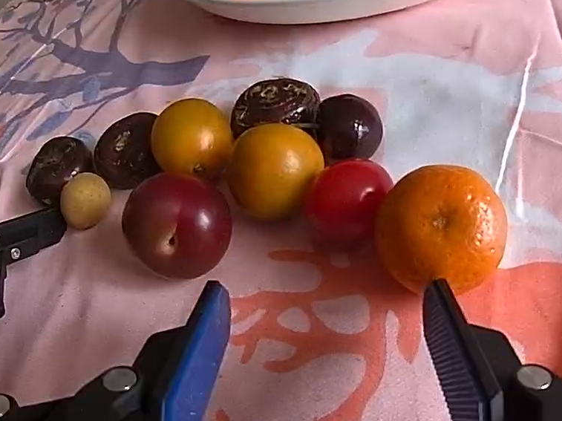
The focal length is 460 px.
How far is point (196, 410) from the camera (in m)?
0.084
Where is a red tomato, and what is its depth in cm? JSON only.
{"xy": [345, 194], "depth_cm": 15.0}
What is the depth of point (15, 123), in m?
0.275
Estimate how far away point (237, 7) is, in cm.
23.8
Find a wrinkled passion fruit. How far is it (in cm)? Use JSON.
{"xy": [61, 157], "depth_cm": 20.5}
